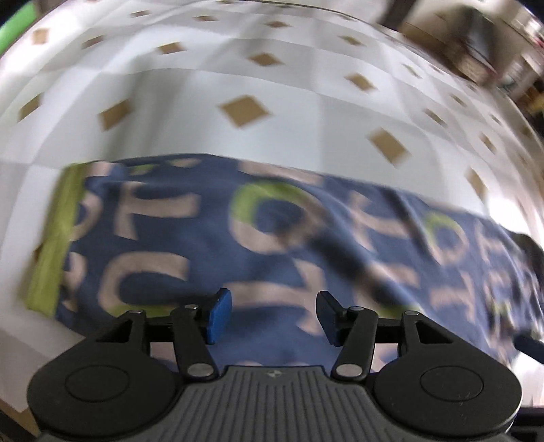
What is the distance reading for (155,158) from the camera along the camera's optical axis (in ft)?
0.690

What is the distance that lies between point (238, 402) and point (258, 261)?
13.8cm

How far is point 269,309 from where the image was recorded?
0.573 ft

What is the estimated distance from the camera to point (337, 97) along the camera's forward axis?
33.2 centimetres

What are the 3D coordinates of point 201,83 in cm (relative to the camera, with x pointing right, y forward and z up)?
(-8.8, 26.3, 18.8)

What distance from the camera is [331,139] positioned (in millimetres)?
251

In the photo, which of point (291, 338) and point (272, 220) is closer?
point (291, 338)

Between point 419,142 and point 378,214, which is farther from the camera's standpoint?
point 419,142

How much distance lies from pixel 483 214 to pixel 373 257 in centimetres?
22.2

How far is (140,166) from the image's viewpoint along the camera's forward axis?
20.6 centimetres

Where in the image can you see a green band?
(51,238)

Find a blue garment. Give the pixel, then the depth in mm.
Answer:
(210, 244), 183 mm

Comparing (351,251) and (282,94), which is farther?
(282,94)

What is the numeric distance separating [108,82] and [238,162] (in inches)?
10.71

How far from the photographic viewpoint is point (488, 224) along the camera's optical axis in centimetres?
25.4

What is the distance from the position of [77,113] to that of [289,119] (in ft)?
0.917

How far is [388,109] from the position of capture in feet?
1.141

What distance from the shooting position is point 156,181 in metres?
0.197

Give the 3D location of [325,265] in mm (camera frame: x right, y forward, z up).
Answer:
(42, 195, -23)
